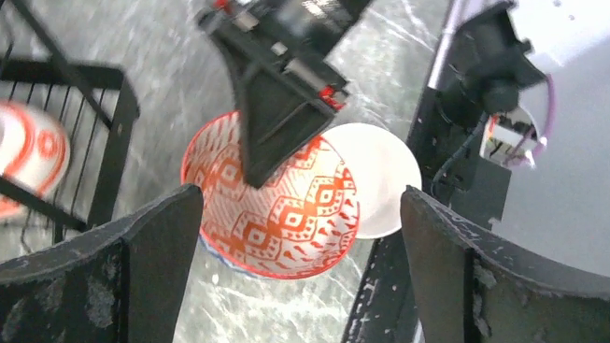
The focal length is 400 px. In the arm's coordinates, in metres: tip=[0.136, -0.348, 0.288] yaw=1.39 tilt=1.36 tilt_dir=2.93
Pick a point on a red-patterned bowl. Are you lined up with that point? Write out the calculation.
Red-patterned bowl: at (280, 228)
Going straight down, the gripper lands at: (281, 259)
Gap right in the picture ≈ 0.000 m
Gap up in the picture ≈ 0.024 m
Picture right, in the arm's axes = (cos(yaw), sin(yaw)) = (cos(1.39), sin(1.39)) = (0.180, 0.984)
Picture up, in the arm's axes = (-sin(yaw), cos(yaw)) = (-0.984, 0.180)
Move = gap right * picture right + gap up * picture up = 0.000 * (0.180, 0.984) + 0.024 * (-0.984, 0.180) = (-0.024, 0.004) m
Target = tip + move = (0.136, -0.348) + (-0.024, 0.004) = (0.112, -0.344) m
Distance to move = sqrt((-0.024)^2 + 0.004^2) = 0.024 m
Lined up (within 0.02 m)? 0.024 >= 0.02, so no
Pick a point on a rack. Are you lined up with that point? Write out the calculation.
Rack: at (82, 91)
Going straight down, the gripper lands at: (281, 259)
Gap right in the picture ≈ -0.159 m
Gap up in the picture ≈ 0.123 m
Picture right, in the arm's axes = (cos(yaw), sin(yaw)) = (cos(1.39), sin(1.39)) = (0.180, 0.984)
Picture up, in the arm's axes = (-sin(yaw), cos(yaw)) = (-0.984, 0.180)
Move = gap right * picture right + gap up * picture up = -0.159 * (0.180, 0.984) + 0.123 * (-0.984, 0.180) = (-0.150, -0.134) m
Target = tip + move = (0.136, -0.348) + (-0.150, -0.134) = (-0.014, -0.482) m
Distance to move = sqrt((-0.150)^2 + (-0.134)^2) = 0.201 m
Lined up (within 0.02 m)? 0.201 >= 0.02, so no
